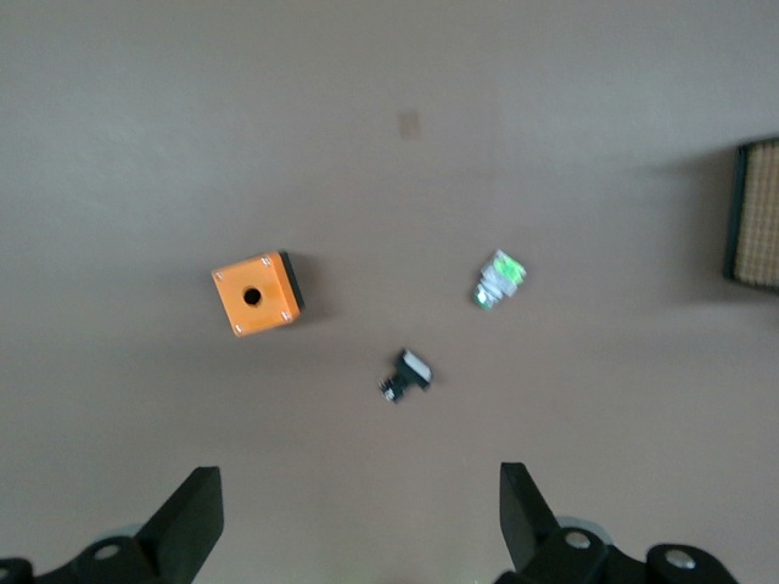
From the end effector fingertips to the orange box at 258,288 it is 39 cm.
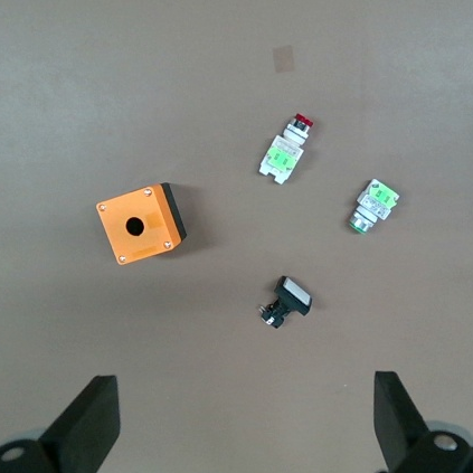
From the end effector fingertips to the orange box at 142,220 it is 36 cm.
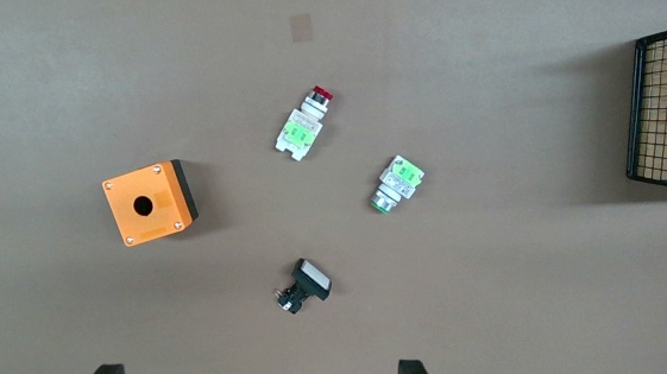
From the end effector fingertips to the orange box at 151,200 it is 36 cm.
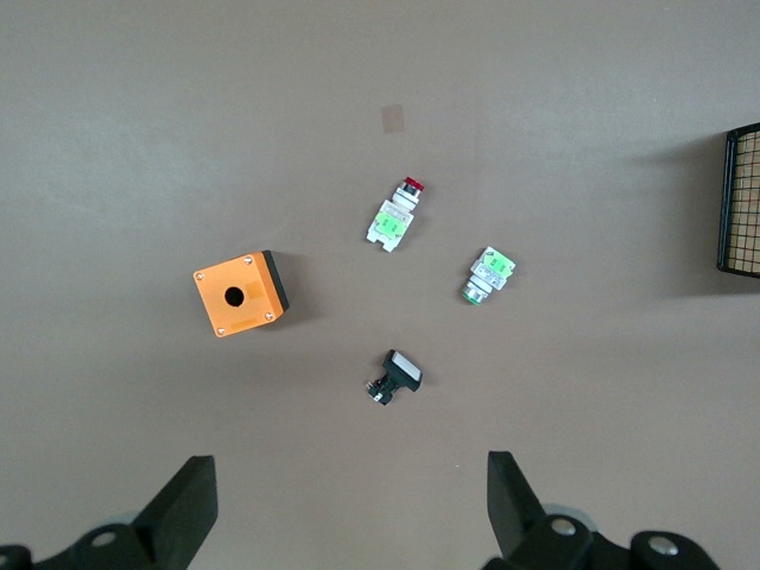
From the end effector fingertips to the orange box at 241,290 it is 36 cm.
